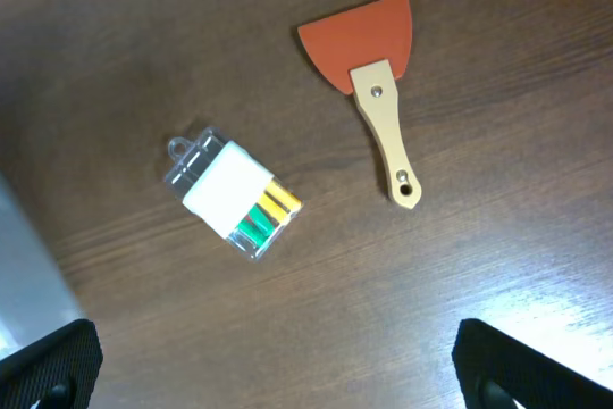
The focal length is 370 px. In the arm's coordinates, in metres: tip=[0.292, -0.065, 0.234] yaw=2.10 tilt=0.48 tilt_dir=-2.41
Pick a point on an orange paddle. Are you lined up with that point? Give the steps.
Orange paddle: at (357, 41)
Going straight down, the gripper lands at: (300, 253)
Gap right in the image: about 0.051 m
Gap up in the image: about 0.189 m
Image right, in the arm's axes = (cos(yaw), sin(yaw)) = (cos(2.10), sin(2.10)) = (-0.505, 0.863)
Image up, in the arm's axes = (-sin(yaw), cos(yaw)) = (-0.863, -0.505)
Move = gap right * image right + gap up * image up = 0.051 * (-0.505, 0.863) + 0.189 * (-0.863, -0.505) = (-0.189, -0.051) m
Target = tip + move = (0.292, -0.065) + (-0.189, -0.051) = (0.103, -0.116) m
Length of the move = sqrt((-0.189)^2 + (-0.051)^2) = 0.196 m
Lined up (within 0.02 m)? 0.196 >= 0.02, so no
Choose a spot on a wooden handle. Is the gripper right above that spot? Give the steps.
Wooden handle: at (374, 83)
Going straight down, the gripper lands at: (300, 253)
Gap right in the image: about 0.065 m
Gap up in the image: about 0.149 m
Image right, in the arm's axes = (cos(yaw), sin(yaw)) = (cos(2.10), sin(2.10)) = (-0.505, 0.863)
Image up, in the arm's axes = (-sin(yaw), cos(yaw)) = (-0.863, -0.505)
Move = gap right * image right + gap up * image up = 0.065 * (-0.505, 0.863) + 0.149 * (-0.863, -0.505) = (-0.161, -0.019) m
Target = tip + move = (0.292, -0.065) + (-0.161, -0.019) = (0.131, -0.084) m
Length of the move = sqrt((-0.161)^2 + (-0.019)^2) = 0.162 m
Lined up (within 0.02 m)? 0.162 >= 0.02, so no
